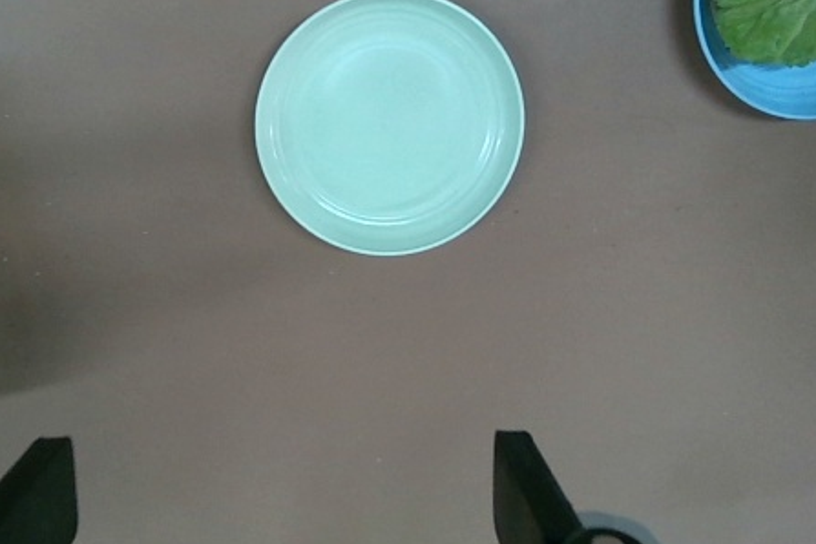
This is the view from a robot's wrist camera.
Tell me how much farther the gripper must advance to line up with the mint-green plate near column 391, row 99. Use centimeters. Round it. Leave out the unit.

38

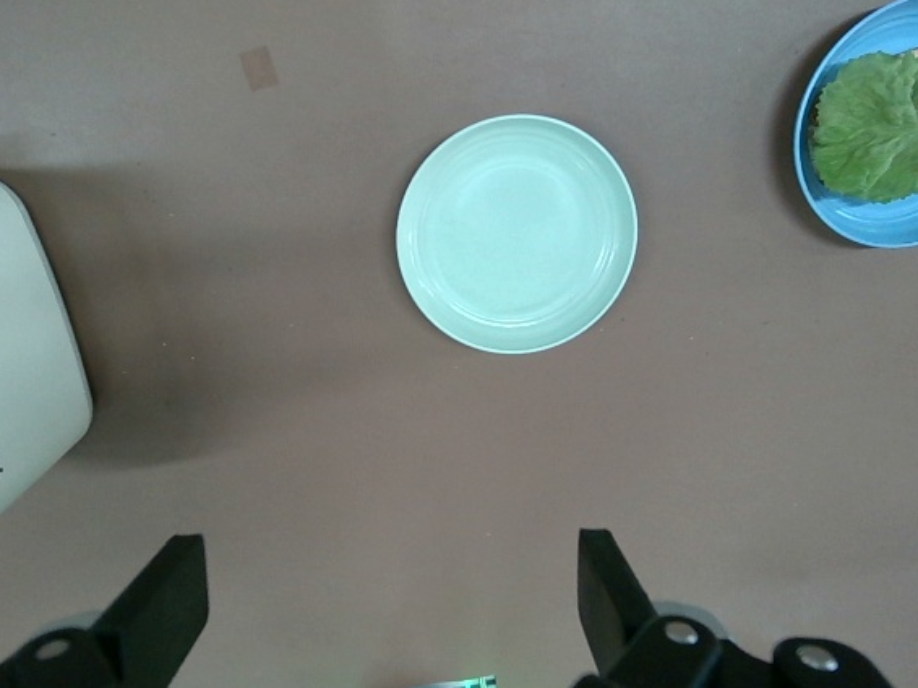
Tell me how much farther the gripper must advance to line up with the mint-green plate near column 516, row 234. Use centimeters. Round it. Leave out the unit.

38

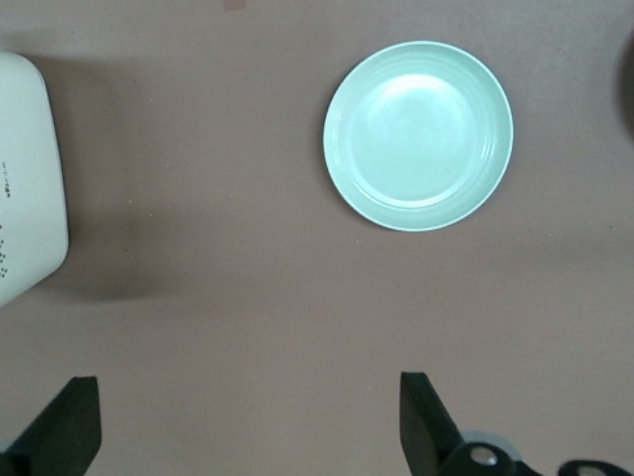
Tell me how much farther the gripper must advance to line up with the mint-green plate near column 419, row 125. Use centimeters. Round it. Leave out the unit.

39

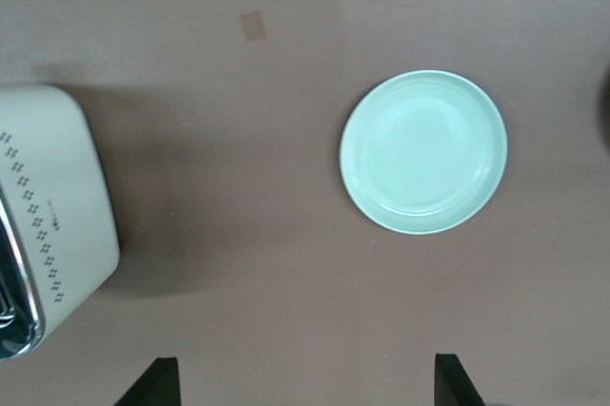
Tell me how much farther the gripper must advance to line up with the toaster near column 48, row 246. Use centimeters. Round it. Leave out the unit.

24

